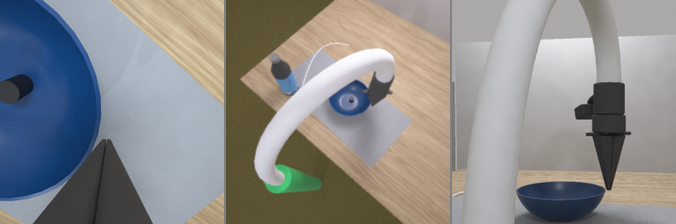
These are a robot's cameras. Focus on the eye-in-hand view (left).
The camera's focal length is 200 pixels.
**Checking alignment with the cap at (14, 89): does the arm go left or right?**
For the cap at (14, 89), it's left.

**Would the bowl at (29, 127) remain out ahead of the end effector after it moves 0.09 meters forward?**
no

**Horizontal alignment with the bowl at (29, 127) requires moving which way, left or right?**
Looks like left.

